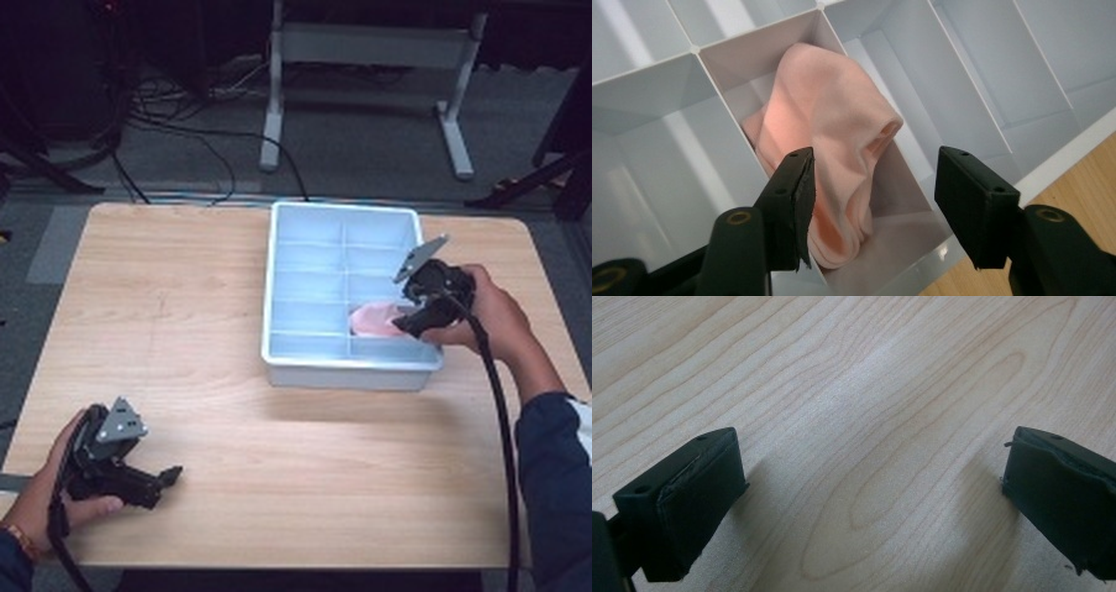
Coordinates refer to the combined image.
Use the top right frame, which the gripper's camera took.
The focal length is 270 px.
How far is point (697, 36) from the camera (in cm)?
16.1
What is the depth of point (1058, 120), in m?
0.161
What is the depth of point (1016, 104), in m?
0.197
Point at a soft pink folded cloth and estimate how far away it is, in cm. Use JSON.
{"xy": [831, 129], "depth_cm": 11.7}
